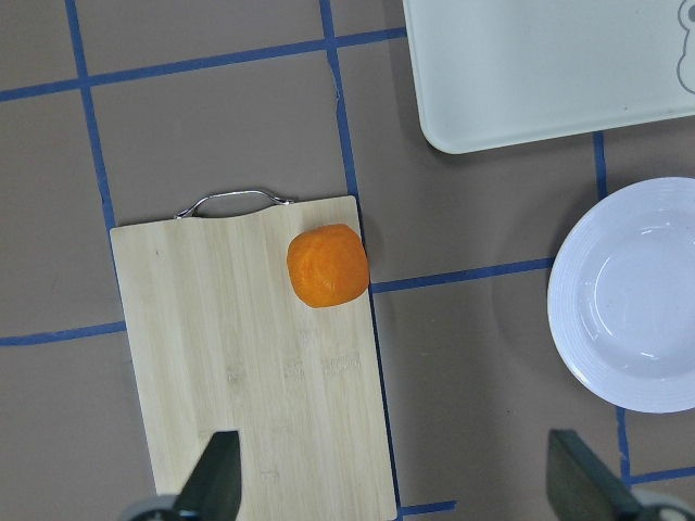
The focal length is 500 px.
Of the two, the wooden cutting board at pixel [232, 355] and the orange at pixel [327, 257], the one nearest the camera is the orange.
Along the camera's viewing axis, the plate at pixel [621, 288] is 19.3 inches out.
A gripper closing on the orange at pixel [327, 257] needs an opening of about 2.6 inches.
